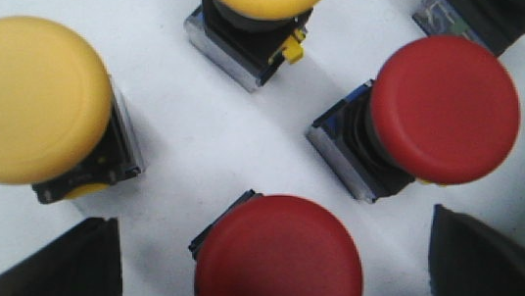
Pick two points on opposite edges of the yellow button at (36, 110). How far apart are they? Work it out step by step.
Actual size ≈ 3.7 cm
Edge pixels: (36, 18), (36, 181)
Size in the image = 181 - 18 = 163 px
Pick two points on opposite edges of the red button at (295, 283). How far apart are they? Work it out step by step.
Actual size ≈ 3.8 cm
Edge pixels: (195, 283), (361, 283)
Size in the image = 361 - 195 = 166 px
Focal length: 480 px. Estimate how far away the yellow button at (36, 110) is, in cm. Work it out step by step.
Depth = focal length * actual size / size in the image = 480 * 3.7 / 163 = 10.9 cm
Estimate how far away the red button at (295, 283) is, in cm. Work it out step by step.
Depth = focal length * actual size / size in the image = 480 * 3.8 / 166 = 11.0 cm
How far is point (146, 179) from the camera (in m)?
0.18
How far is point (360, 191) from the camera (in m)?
0.18
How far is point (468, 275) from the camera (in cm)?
9.6
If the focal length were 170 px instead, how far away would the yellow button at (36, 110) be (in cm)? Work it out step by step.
Depth = focal length * actual size / size in the image = 170 * 3.7 / 163 = 3.9 cm
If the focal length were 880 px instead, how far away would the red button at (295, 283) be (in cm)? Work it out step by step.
Depth = focal length * actual size / size in the image = 880 * 3.8 / 166 = 20.1 cm
